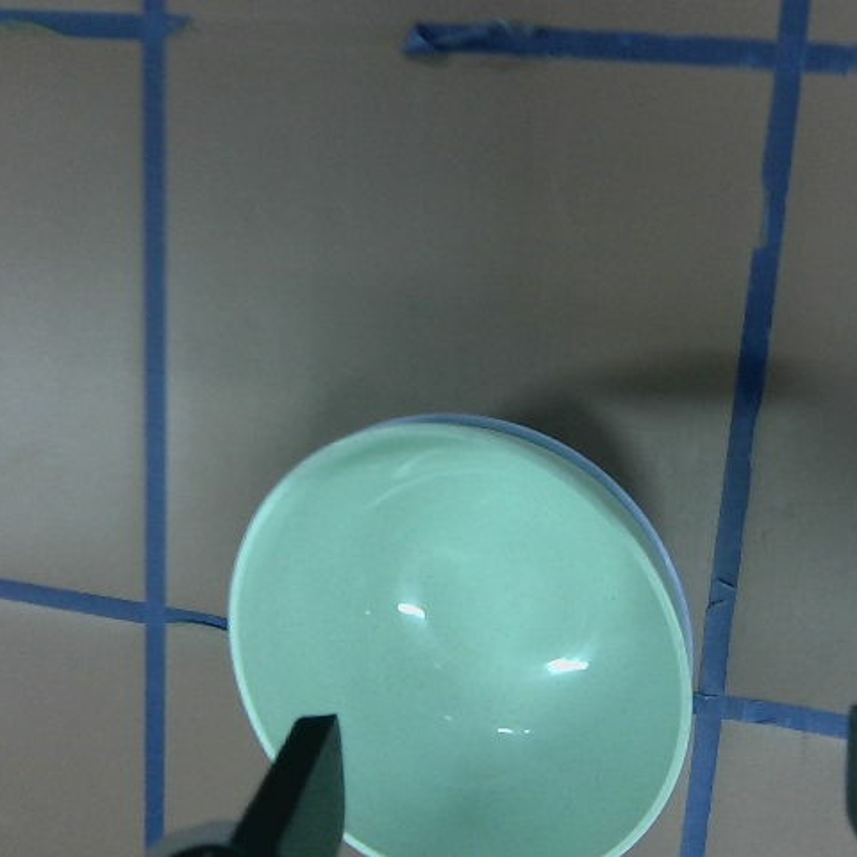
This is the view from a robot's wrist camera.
Q: From fingertips to the green bowl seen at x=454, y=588, what's the distance?
A: Roughly 17.0 cm.
